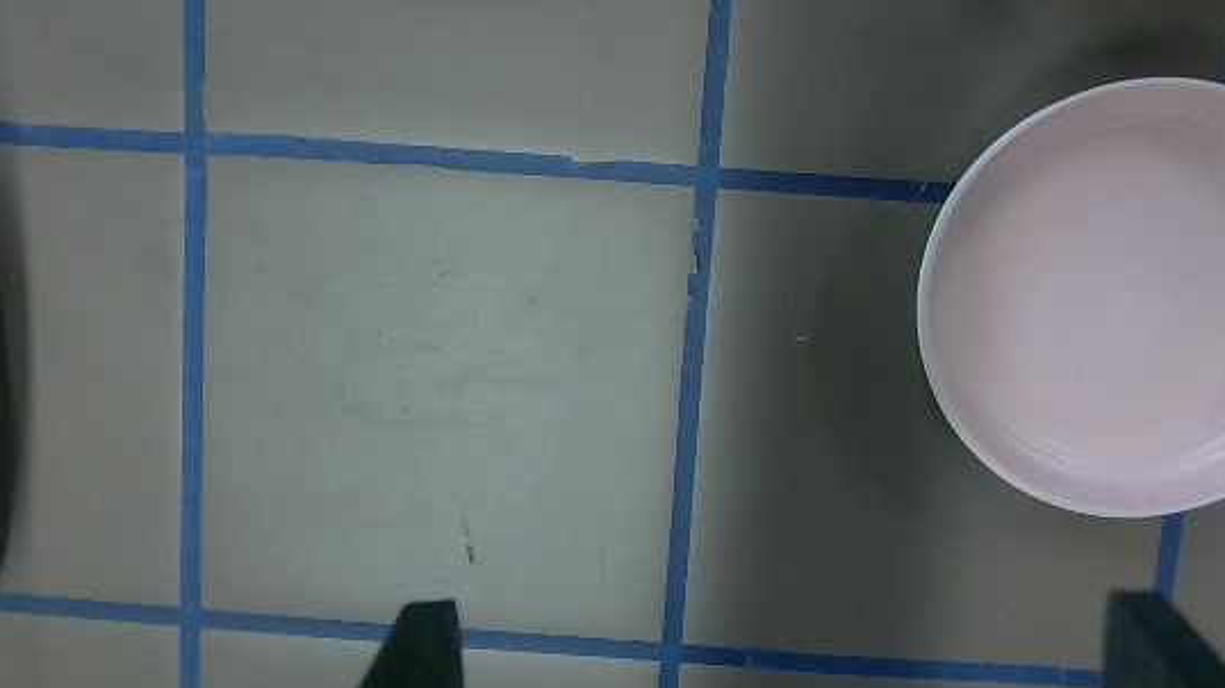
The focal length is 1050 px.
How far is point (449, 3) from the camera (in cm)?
48.5
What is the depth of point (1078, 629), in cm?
52.6
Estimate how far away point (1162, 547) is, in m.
0.52
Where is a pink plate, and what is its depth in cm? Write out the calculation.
Pixel: (1150, 265)
Endpoints: (1146, 80), (1146, 513)
Span in pixels = 513 - 80 = 433 px
True span ≈ 20.3 cm
Depth = focal length × true span / span in pixels = 1050 × 20.3 / 433 = 49.2 cm
